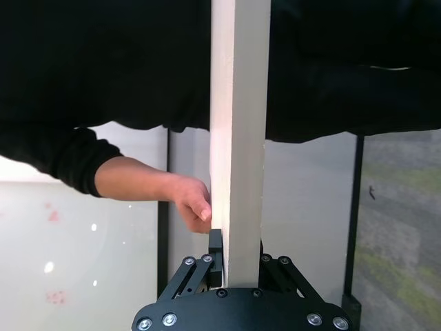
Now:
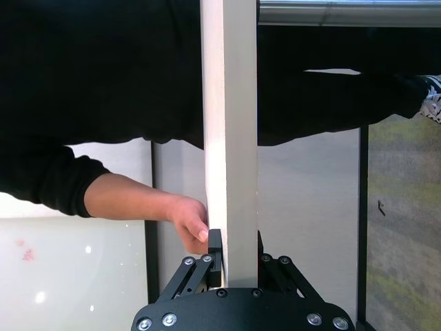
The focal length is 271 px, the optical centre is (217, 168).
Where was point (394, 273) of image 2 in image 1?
[378, 250]
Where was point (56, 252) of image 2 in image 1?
[78, 216]
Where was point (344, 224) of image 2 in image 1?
[337, 207]
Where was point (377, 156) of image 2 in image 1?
[371, 145]
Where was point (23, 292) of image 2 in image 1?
[48, 249]
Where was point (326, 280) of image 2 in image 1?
[318, 256]
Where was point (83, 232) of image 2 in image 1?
[103, 199]
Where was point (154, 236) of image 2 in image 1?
[165, 206]
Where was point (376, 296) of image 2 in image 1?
[362, 271]
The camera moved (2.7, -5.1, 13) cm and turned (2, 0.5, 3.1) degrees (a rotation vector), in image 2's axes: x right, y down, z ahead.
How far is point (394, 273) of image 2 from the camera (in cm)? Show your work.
In image 1: (378, 250)
Lens distortion: small
Corrected for the turn = (378, 250) rotated by (-2, -0.5, -3.1) degrees = (381, 251)
Parallax in y = 251 − 273 = -22 px
Pixels from centre = 251 − 168 = 83 px
Depth = (focal length × move down − pixels from centre × move ahead) / parallax = (271 × (-5.1) − 83 × 13) / (-22) = (-1382.1 − 1079) / (-22) = -2461.1 / (-22) = 111.9 cm
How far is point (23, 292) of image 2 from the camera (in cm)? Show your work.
In image 1: (48, 249)
Lens distortion: small
Corrected for the turn = (48, 249) rotated by (-2, -0.5, -3.1) degrees = (48, 269)
Parallax in x = 48 − 23 = 25 px
Pixels from centre = 48 − 217 = -169 px
Depth = (focal length × move right − pixels from centre × move ahead) / parallax = (271 × 2.7 − (-169) × 13) / 25 = (731.7 − (-2197)) / 25 = 2928.7 / 25 = 117.1 cm
